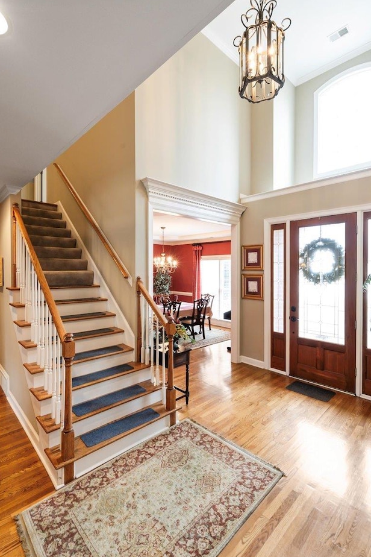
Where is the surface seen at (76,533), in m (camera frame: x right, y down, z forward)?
(-0.68, 1.59, 1.69)

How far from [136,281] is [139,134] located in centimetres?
180

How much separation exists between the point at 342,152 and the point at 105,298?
464 cm

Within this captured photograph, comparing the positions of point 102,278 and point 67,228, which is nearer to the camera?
point 102,278

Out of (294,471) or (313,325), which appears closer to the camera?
(294,471)

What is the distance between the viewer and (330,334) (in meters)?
3.74

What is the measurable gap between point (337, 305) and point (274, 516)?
2.68 metres

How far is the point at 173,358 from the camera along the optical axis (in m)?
2.91

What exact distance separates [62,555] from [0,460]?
122cm

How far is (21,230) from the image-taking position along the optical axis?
2.90 metres

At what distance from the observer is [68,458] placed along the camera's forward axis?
208 cm

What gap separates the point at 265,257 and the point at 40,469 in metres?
3.85

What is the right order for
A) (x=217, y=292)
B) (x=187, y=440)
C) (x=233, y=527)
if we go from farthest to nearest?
(x=217, y=292) → (x=187, y=440) → (x=233, y=527)

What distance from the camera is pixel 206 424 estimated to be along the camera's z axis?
113 inches

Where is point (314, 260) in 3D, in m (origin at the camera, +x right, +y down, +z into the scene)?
(1.87, -0.27, 3.87)

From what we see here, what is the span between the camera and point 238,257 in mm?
4751

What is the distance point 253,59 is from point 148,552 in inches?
155

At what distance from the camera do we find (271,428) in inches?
110

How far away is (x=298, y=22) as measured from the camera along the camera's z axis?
3.93 metres

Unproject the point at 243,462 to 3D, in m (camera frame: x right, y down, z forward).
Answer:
(0.50, 1.57, 2.28)

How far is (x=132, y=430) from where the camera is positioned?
2472 millimetres

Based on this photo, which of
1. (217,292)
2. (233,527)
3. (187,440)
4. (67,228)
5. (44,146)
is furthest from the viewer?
(217,292)

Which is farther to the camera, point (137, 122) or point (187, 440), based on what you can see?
point (137, 122)
